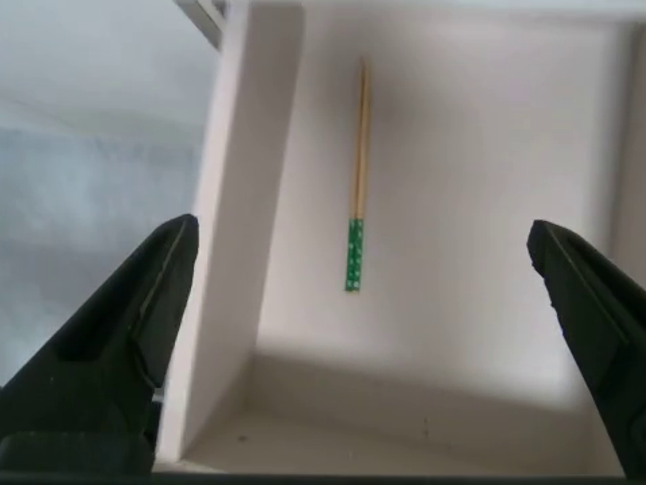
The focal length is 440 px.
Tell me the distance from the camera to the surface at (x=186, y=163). Approximately 82.1 cm.
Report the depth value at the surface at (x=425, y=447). About 41.9 cm.
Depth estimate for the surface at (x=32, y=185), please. 90.8 cm or so.
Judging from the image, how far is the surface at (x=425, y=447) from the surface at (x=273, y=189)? That's roughly 29.3 cm.
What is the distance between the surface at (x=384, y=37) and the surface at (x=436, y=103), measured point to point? About 8.6 cm.
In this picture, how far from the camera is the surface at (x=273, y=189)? That's 44.9 cm.
